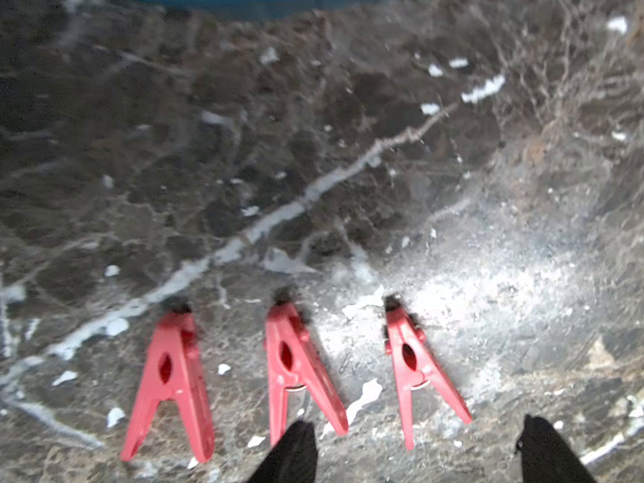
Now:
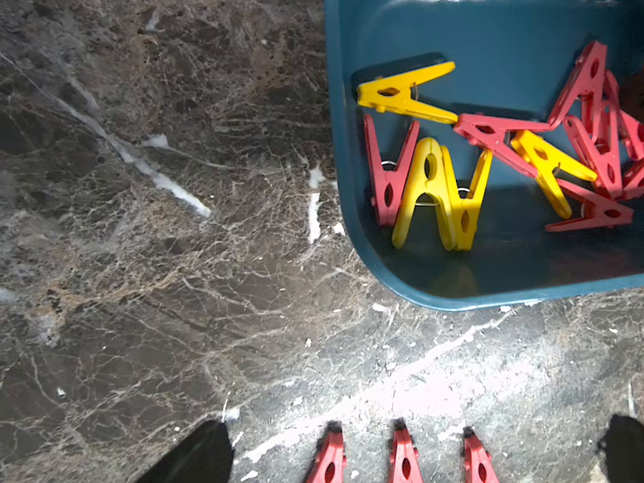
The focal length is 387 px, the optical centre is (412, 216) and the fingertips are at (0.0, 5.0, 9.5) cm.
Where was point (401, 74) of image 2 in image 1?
out of view
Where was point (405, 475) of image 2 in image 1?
[288, 366]
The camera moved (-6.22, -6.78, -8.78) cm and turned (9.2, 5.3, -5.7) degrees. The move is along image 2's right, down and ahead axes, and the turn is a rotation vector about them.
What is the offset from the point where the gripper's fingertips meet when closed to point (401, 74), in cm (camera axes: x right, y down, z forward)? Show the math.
Same point in image 1: out of view, so can't triangulate
Depth ~ 20.5 cm
Right of the camera ~ -0.6 cm
Down from the camera ~ -7.1 cm
From the fingertips = (right, down, depth) - fingertips = (-0.6, -7.1, 20.5) - (0.0, 5.0, 9.5) = (-0.6, -12.1, 11.0) cm
Would the fingertips close on that exact spot? no
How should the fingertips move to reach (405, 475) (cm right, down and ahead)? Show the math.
Same point in image 1: (288, 366)
Lens distortion: small
With the camera's turn undone = (288, 366) rotated by (-9.2, -5.3, 5.7) degrees = (216, 433)
Parallax in x = 216 - 405 = -189 px
Pixels from centre = 216 - 412 = -196 px
Depth = (focal length * move right - pixels from centre * move ahead) / parallax = (387 * (-6.22) - (-196) * (-8.78)) / (-189) = (-2407.14 - 1720.88) / (-189) = -4128.02 / (-189) = 21.8 cm
Right of the camera ~ -0.4 cm
Down from the camera ~ 13.7 cm
From the fingertips = (right, down, depth) - fingertips = (-0.4, 13.7, 21.8) - (0.0, 5.0, 9.5) = (-0.4, 8.7, 12.3) cm
Would the fingertips close on that exact spot? no
